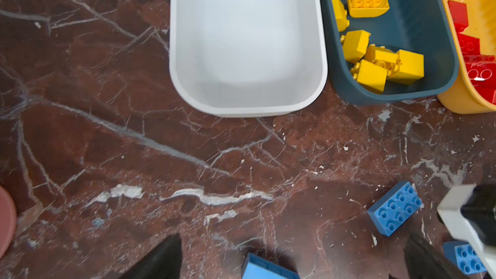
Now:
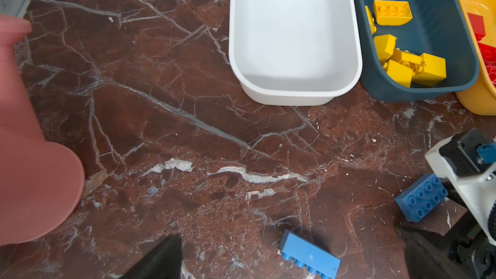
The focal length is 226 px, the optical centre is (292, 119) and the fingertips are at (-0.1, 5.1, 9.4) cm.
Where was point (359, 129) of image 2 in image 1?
[329, 137]
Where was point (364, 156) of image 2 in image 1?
[335, 166]
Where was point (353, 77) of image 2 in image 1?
[317, 86]
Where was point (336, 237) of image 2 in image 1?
[303, 256]
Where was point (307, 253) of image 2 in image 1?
out of view
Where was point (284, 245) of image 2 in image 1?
[243, 276]
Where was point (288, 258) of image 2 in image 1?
out of view
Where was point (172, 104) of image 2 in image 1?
[117, 122]
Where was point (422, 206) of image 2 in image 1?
[393, 220]
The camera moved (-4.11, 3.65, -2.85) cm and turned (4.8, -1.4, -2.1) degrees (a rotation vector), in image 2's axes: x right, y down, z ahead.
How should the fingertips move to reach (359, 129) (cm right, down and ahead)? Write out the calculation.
Match in image 1: (329, 137)
Lens distortion: small
Corrected for the turn = (329, 137) rotated by (-4.8, 1.4, 2.1) degrees = (334, 158)
Shift in y = 158 - 129 = 29 px
Pixels from centre = 158 - 119 = 39 px
Depth = (focal length · move down - pixels from centre · move ahead) / shift = (226 · 3.65 - 39 · (-2.85)) / 29 = (824.9 - (-111.15)) / 29 = 936.05 / 29 = 32.3 cm
Right of the camera = (x - centre x) · depth / focal length = (359 - 292) · 32.3 / 226 = 9.6 cm
Down from the camera = (y - centre y) · depth / focal length = (129 - 119) · 32.3 / 226 = 1.4 cm
From the fingertips = (right, down, depth) - fingertips = (9.6, 1.4, 32.3) - (-0.1, 5.1, 9.4) = (9.7, -3.7, 22.9) cm
Between the fingers? no
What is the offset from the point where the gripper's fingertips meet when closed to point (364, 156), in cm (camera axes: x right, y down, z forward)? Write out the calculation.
Match in image 1: (335, 166)
Lens distortion: small
Corrected for the turn = (335, 166) rotated by (-4.8, 1.4, 2.1) degrees = (340, 188)
Shift in y = 188 - 156 = 32 px
Pixels from centre = 188 - 119 = 69 px
Depth = (focal length · move down - pixels from centre · move ahead) / shift = (226 · 3.65 - 69 · (-2.85)) / 32 = (824.9 - (-196.65)) / 32 = 1021.55 / 32 = 31.9 cm
Right of the camera ≈ 10.2 cm
Down from the camera ≈ 4.8 cm
From the fingertips = (right, down, depth) - fingertips = (10.2, 4.8, 31.9) - (-0.1, 5.1, 9.4) = (10.3, -0.3, 22.5) cm
Between the fingers? no
